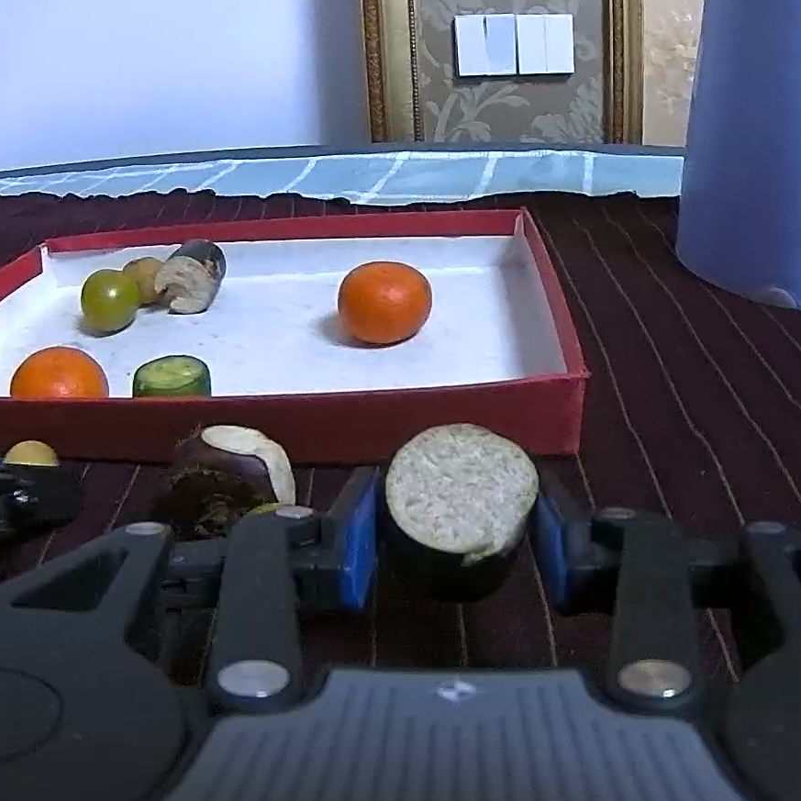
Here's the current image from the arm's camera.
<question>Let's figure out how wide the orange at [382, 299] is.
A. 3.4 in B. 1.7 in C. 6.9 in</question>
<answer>B. 1.7 in</answer>
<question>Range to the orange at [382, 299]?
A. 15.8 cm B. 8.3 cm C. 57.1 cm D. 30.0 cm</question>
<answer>D. 30.0 cm</answer>
